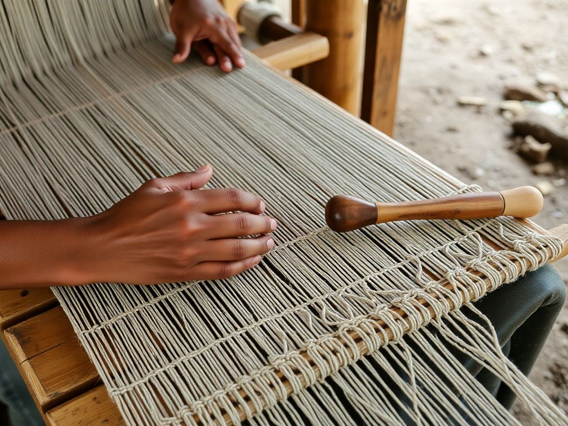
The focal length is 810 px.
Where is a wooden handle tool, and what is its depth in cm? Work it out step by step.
Position in the image: (432, 209)
Opposite edges: (325, 215), (542, 201)
Span in pixels = sqrt((542 - 325)^2 + (215 - 201)^2) = 217 px
True span ≈ 21.0 cm
Depth = focal length * true span / span in pixels = 810 * 21.0 / 217 = 78.4 cm
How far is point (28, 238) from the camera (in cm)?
76.5
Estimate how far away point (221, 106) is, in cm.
99.8
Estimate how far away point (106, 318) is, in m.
0.746
